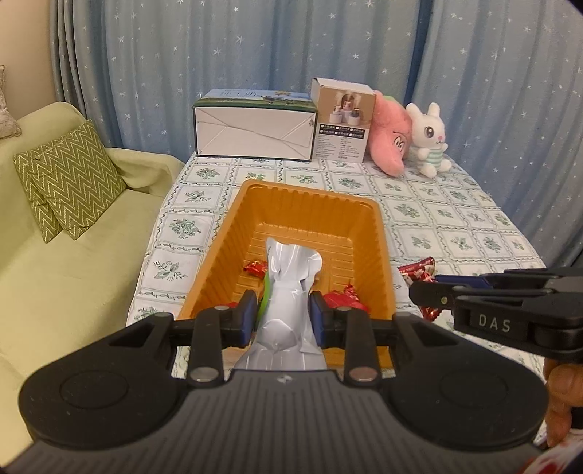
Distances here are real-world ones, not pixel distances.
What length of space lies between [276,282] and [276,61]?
0.894m

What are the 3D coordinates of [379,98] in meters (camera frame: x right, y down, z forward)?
(0.223, -0.311, 0.558)

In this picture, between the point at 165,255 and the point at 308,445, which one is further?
the point at 165,255

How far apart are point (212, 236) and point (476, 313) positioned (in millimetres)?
367

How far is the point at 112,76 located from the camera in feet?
2.856

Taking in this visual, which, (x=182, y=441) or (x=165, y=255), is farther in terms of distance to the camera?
(x=165, y=255)

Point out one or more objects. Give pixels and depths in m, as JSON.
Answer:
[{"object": "pink plush", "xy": [390, 134], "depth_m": 0.605}, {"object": "silver snack bag", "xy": [287, 291], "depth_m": 0.145}, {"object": "white rabbit plush", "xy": [430, 138], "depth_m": 0.573}, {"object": "small beige box", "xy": [342, 120], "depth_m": 0.576}, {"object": "orange plastic tray", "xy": [306, 204], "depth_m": 0.419}]

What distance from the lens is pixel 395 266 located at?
15.61 inches

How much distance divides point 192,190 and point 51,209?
0.763m

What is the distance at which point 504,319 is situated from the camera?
9.2 cm

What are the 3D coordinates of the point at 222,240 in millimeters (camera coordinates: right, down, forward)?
(-73, 11, 317)

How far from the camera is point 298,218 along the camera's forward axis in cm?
43.1

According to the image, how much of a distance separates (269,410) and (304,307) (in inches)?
3.60

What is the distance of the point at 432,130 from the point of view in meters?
0.565

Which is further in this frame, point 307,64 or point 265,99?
point 307,64

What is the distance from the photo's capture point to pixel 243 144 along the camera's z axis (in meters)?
0.588

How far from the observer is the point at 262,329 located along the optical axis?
0.119 meters

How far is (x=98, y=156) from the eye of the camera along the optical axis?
90.5 centimetres
